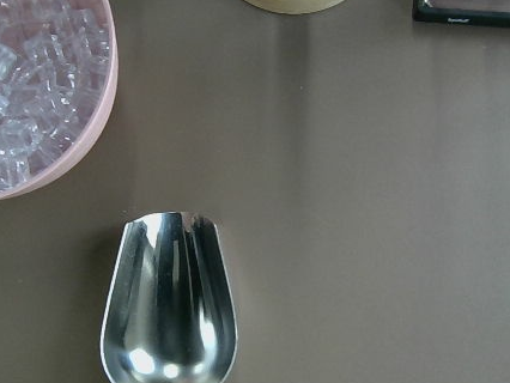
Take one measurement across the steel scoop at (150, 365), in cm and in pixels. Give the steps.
Real size ≈ 9.0 cm
Edge pixels: (101, 356), (226, 379)
Size in the image = sqrt((226 - 101)^2 + (379 - 356)^2) = 127 px
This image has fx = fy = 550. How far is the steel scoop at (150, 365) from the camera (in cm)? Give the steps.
Distance from the camera = focal length * real size / size in the image = 550 * 9.0 / 127 = 39.0 cm
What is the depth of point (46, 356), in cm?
43.4
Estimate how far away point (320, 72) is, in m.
0.443
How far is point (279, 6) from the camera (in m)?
0.441
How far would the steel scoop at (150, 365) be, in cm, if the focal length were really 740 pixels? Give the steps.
Distance from the camera = focal length * real size / size in the image = 740 * 9.0 / 127 = 52.4 cm
